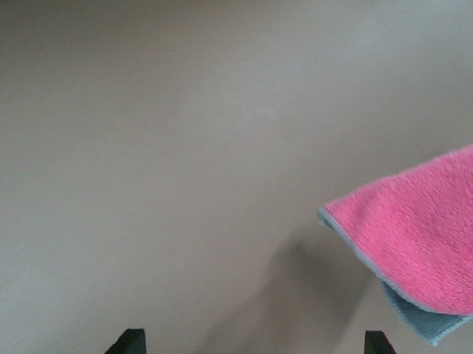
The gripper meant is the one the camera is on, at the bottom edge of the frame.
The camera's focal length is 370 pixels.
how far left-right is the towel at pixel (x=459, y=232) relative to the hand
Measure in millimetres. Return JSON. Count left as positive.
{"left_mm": -162}
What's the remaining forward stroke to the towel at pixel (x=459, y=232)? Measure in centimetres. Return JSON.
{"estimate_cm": 15.2}
